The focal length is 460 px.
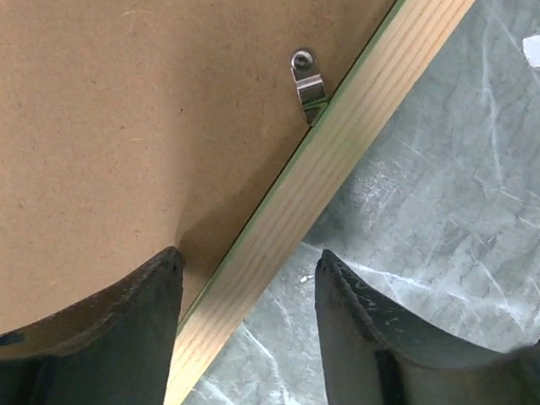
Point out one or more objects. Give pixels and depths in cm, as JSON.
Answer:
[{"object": "metal clip", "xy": [306, 76], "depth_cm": 13.2}, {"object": "backing board", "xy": [33, 106], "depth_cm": 13.8}]

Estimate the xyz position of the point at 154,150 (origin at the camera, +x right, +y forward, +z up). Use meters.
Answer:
(-0.036, 0.142, 0.016)

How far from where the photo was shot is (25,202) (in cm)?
14.9

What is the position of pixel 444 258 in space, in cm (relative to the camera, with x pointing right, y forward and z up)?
(6.2, 16.2, -2.0)

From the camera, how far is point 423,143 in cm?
14.8

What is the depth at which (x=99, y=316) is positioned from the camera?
0.088 m

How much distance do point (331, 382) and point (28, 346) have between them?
0.223 feet

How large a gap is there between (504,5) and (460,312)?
105 millimetres

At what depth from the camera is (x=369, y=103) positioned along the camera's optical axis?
0.127m

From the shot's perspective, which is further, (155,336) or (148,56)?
(148,56)

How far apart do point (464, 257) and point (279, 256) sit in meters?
0.068

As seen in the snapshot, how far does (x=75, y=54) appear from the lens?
13.2 cm

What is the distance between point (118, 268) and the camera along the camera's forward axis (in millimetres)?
156

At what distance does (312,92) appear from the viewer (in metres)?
0.133

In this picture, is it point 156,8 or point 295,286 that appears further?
point 295,286

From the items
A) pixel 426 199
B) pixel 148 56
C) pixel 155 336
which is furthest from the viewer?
pixel 426 199

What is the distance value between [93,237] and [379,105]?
0.101 metres

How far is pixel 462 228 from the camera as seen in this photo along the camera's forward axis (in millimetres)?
158
